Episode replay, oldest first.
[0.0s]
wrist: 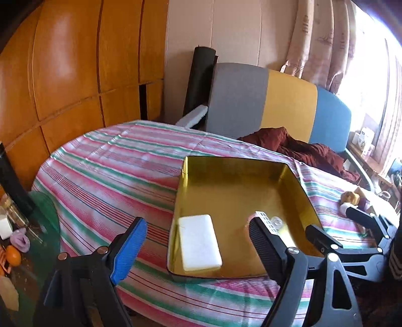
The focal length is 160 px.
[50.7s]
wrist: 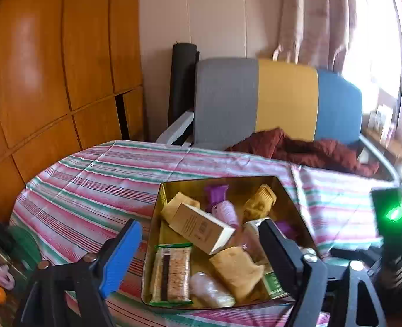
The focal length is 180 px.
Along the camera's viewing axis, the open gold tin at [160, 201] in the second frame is 14.7 in out.
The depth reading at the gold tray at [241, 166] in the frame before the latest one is 15.4 in.
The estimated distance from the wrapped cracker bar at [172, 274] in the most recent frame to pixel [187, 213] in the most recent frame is 4.5 in.
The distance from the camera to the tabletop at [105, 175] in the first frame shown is 14.9 in.
